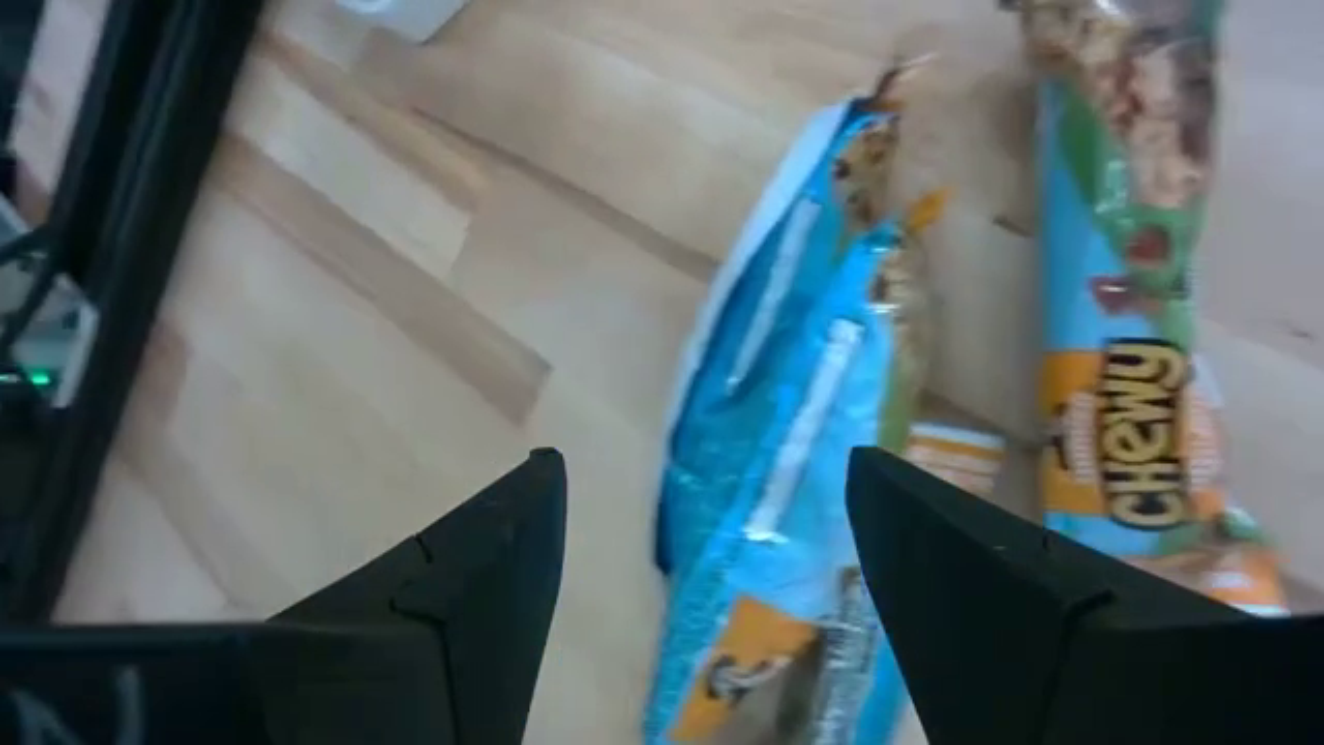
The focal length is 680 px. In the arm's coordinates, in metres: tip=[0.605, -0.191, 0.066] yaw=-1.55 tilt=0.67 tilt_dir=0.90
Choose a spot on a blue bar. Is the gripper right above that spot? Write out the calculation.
Blue bar: at (770, 487)
Where the gripper would land: (777, 469)
Gap right in the image ~ -0.001 m
Gap up in the image ~ -0.004 m
Image right, in the arm's axes = (cos(yaw), sin(yaw)) = (cos(-1.55), sin(-1.55)) = (0.021, -1.000)
Image up, in the arm's axes = (-sin(yaw), cos(yaw)) = (1.000, 0.021)
Move = gap right * image right + gap up * image up = -0.001 * (0.021, -1.000) + (-0.004) * (1.000, 0.021) = (-0.004, 0.001) m
Goal = tip + move = (0.605, -0.191) + (-0.004, 0.001) = (0.601, -0.190) m
Length of the move = sqrt((-0.004)**2 + 0.001**2) = 0.004 m
Lined up (within 0.02 m)? 0.004 < 0.02, so yes
